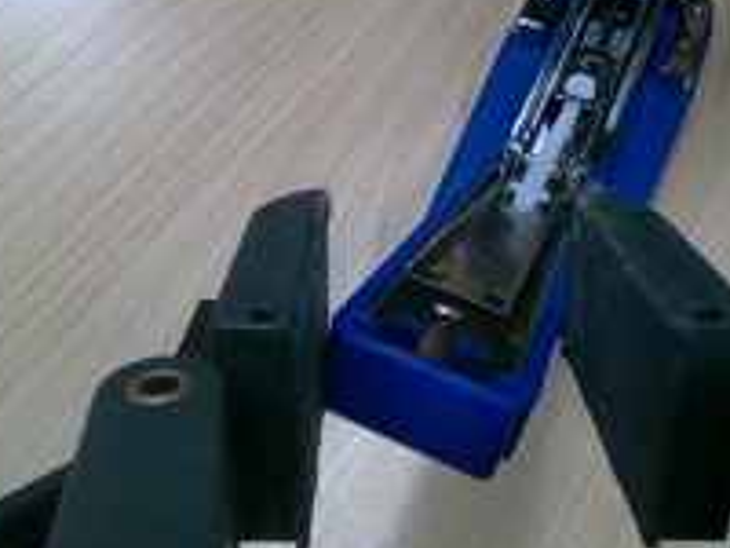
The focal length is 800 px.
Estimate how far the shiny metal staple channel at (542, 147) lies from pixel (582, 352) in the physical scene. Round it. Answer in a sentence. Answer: The actual distance between pixel (582, 352) and the shiny metal staple channel at (542, 147) is close to 0.10 m.
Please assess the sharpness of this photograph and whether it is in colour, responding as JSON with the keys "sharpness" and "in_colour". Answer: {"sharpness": "soft and slightly blurred", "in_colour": true}
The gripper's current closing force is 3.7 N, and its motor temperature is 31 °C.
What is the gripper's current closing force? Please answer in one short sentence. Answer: The gripper's current closing force is 3.7 N.
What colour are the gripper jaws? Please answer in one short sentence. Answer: The gripper jaws are black.
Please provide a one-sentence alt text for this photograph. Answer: A blue stapler with its metal interior exposed lies on a pale wood-grain surface between two dark gripper jaws.
